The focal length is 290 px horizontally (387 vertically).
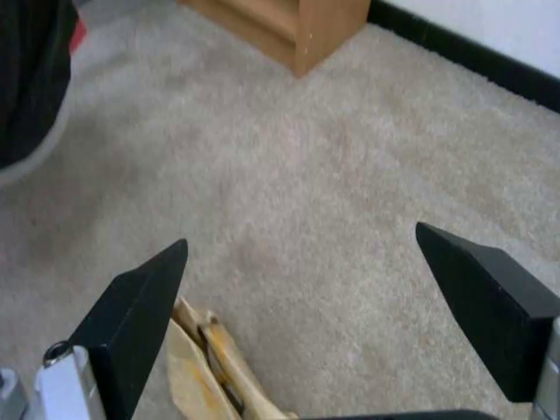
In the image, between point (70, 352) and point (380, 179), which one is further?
point (380, 179)

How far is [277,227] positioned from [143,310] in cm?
30.7

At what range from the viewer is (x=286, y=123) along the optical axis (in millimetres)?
515

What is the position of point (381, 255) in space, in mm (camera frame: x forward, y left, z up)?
(385, -137, -48)

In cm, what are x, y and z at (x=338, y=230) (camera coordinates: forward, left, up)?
(40.1, -8.3, -2.4)

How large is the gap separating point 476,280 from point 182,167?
1.349 ft

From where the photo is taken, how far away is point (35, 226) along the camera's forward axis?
36.9cm

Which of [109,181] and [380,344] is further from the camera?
[109,181]

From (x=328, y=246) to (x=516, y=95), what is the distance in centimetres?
55.9

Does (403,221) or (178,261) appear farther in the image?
(403,221)

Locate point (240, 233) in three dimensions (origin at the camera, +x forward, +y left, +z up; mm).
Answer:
(385, 52, -26)

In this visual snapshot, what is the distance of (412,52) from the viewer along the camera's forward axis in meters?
0.691

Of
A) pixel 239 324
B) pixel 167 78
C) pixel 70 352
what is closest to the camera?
pixel 70 352

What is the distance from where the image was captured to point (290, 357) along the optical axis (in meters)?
0.308

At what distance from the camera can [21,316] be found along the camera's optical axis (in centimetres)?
30.9

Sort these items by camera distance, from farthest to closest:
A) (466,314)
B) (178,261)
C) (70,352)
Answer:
(178,261)
(466,314)
(70,352)

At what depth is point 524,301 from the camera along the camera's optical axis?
0.077 meters

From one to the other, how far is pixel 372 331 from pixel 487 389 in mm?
124

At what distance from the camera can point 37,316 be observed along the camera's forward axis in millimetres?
310

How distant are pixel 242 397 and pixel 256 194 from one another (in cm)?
22.2

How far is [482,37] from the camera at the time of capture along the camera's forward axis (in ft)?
2.072

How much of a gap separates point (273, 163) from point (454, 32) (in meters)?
0.523

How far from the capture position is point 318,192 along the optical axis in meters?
0.436
